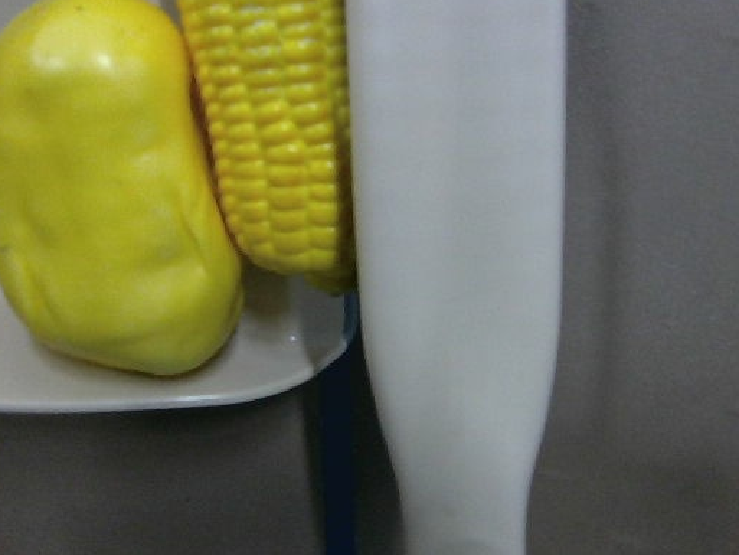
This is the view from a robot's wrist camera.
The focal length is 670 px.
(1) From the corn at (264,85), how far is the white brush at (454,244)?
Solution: About 5.4 centimeters.
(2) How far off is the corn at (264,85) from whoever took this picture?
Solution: About 13.4 centimeters.
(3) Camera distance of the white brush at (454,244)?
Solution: About 10.9 centimeters.
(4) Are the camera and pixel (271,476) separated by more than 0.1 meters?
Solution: Yes.
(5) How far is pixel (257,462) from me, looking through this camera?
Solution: About 21.8 centimeters.
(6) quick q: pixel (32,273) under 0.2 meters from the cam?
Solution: Yes.
